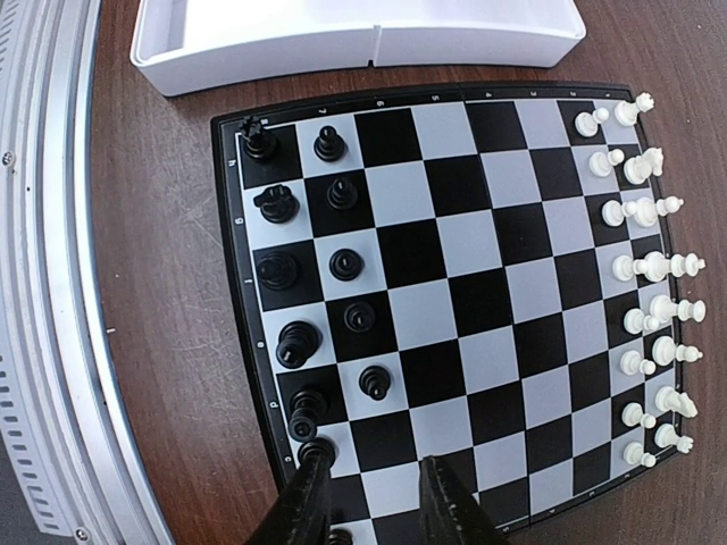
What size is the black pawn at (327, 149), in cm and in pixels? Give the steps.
Real size ~ 1.5 cm
Edges: (323, 159), (337, 132)
Size in pixels = sqrt((337 - 323)**2 + (159 - 132)**2) = 30 px
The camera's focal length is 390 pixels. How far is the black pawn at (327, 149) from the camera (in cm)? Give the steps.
Distance = focal length * real size / size in pixels = 390 * 1.5 / 30 = 19.5 cm
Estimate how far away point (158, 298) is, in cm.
19.7
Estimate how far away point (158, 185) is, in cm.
20.0
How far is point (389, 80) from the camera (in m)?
0.214
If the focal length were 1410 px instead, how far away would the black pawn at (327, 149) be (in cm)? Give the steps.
Distance = focal length * real size / size in pixels = 1410 * 1.5 / 30 = 70.5 cm
